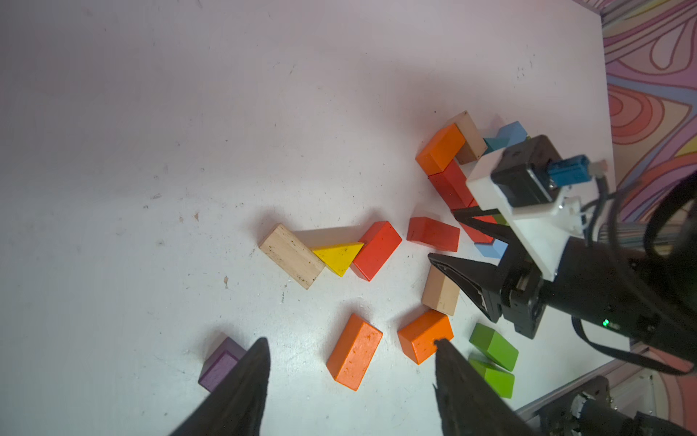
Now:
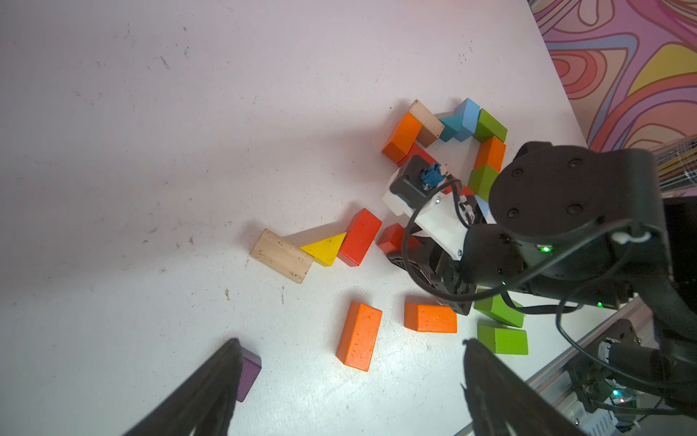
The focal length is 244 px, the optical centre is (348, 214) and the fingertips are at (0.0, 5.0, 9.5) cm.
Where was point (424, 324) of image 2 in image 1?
[422, 352]
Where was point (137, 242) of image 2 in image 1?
[137, 206]
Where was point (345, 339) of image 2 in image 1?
[339, 352]
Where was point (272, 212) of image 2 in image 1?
[288, 202]
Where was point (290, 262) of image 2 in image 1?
[300, 265]
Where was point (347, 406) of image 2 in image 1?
[327, 416]
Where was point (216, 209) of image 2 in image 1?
[229, 187]
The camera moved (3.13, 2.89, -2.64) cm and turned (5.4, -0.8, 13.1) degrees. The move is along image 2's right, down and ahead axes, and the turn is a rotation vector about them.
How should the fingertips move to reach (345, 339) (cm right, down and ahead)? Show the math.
Same point in image 1: (339, 352)
Lens distortion: small
With the camera's turn undone = (339, 352) rotated by (-5.4, 0.8, -13.1) degrees = (378, 382)
Parallax in y = 382 - 339 = 43 px
Pixels from centre = 382 - 214 = 168 px
Depth = (focal length × move down - pixels from centre × move ahead) / parallax = (244 × 2.89 - 168 × (-2.64)) / 43 = (705.16 - (-443.52)) / 43 = 1148.68 / 43 = 26.7 cm
Right of the camera ≈ -0.4 cm
Down from the camera ≈ 12.8 cm
Offset = (right, down, depth) - fingertips = (-0.4, 12.8, 26.7) - (0.0, 5.0, 9.5) = (-0.4, 7.8, 17.2) cm
Between the fingers? no
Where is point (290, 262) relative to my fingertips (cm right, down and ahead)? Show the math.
Same point in image 1: (300, 265)
Lens distortion: small
With the camera's turn undone = (300, 265) rotated by (-5.4, 0.8, -13.1) degrees = (318, 299)
Parallax in y = 299 - 262 = 37 px
Pixels from centre = 299 - 214 = 85 px
Depth = (focal length × move down - pixels from centre × move ahead) / parallax = (244 × 2.89 - 85 × (-2.64)) / 37 = (705.16 - (-224.4)) / 37 = 929.56 / 37 = 25.1 cm
Right of the camera ≈ -6.0 cm
Down from the camera ≈ 4.6 cm
Offset = (right, down, depth) - fingertips = (-6.0, 4.6, 25.1) - (0.0, 5.0, 9.5) = (-6.0, -0.4, 15.6) cm
Between the fingers? no
